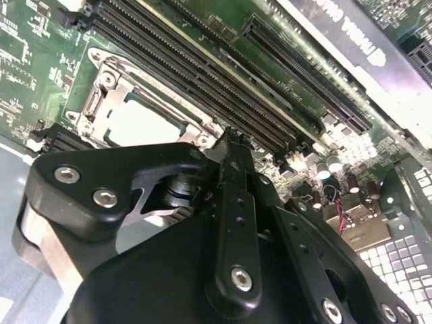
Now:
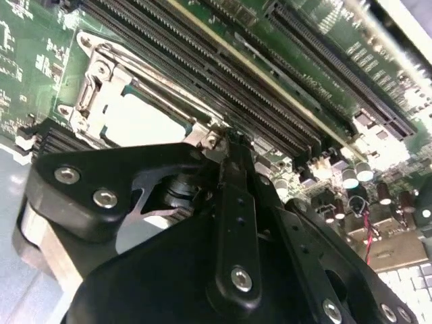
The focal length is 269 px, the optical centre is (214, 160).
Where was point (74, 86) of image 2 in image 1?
[82, 94]
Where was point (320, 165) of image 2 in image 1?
[295, 158]
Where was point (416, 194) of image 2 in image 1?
[381, 183]
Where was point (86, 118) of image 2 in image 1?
[91, 122]
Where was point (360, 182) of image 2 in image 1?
[332, 174]
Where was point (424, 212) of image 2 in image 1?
[388, 199]
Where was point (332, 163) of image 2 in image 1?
[305, 155]
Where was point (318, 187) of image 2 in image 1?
[297, 180]
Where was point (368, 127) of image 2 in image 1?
[334, 125]
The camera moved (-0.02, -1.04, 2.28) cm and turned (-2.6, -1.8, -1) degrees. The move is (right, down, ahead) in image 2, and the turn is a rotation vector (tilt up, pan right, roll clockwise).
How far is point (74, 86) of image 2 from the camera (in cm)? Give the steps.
Same point in image 1: (82, 94)
Lens distortion: small
Without the rotation = (82, 94) rotated by (2.6, 1.8, 1) degrees = (92, 80)
Shift in x = 92 - 74 = 18 px
Pixels from centre = 92 - 214 = -122 px
Depth = (focal length · move right - pixels from centre · move ahead) / shift = (269 · (-0.02) - (-122) · 2.28) / 18 = (-5.38 - (-278.16)) / 18 = 272.78 / 18 = 15.2 cm
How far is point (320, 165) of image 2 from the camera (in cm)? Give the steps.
Same point in image 1: (295, 158)
Lens distortion: small
Without the rotation = (295, 158) rotated by (2.6, 1.8, 1) degrees = (305, 147)
Shift in y = 147 - 165 = -18 px
Pixels from centre = 147 - 160 = -13 px
Depth = (focal length · move down - pixels from centre · move ahead) / shift = (269 · (-1.04) - (-13) · 2.28) / (-18) = (-279.76 - (-29.64)) / (-18) = -250.12 / (-18) = 13.9 cm
